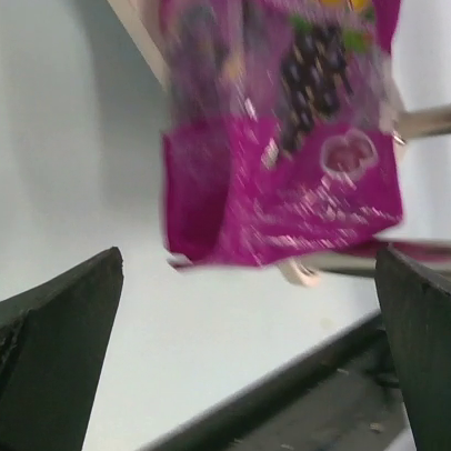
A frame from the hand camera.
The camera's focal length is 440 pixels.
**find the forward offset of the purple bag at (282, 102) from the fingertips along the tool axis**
Close to 84 millimeters.

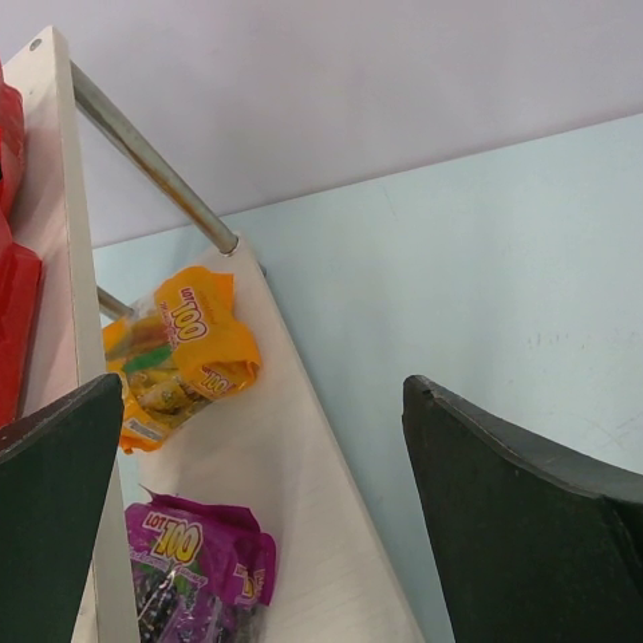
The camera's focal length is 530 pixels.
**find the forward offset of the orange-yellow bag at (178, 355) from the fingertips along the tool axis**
Close to 200 millimeters.

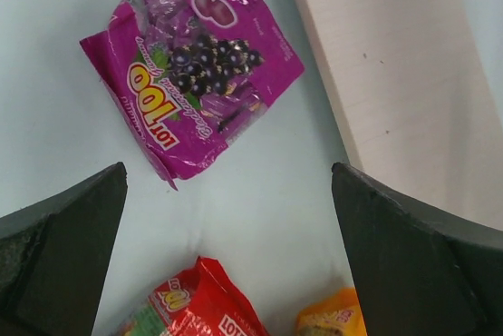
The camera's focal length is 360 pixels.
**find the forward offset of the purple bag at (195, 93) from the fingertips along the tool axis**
Close to 114 millimeters.

